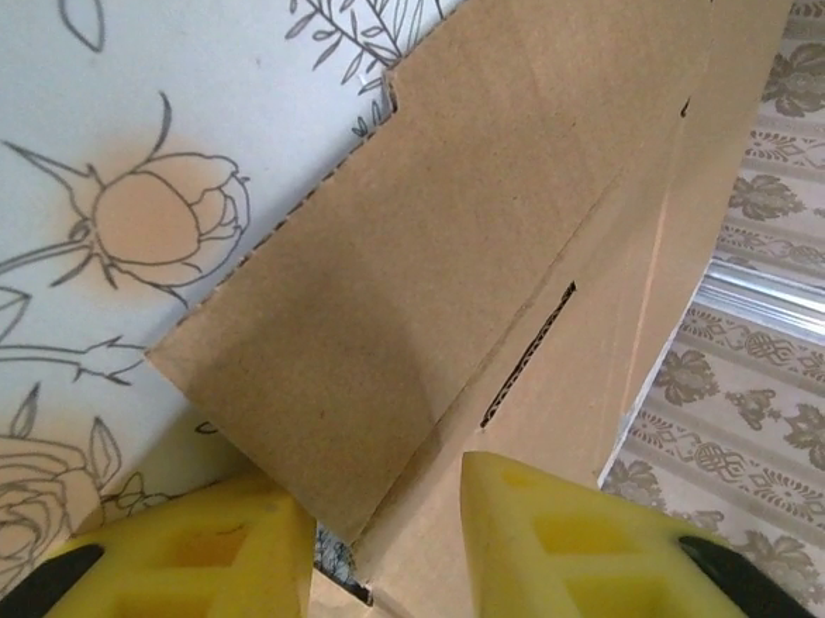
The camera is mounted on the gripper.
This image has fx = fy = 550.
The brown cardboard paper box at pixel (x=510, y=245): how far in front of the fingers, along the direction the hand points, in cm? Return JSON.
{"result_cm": 4}
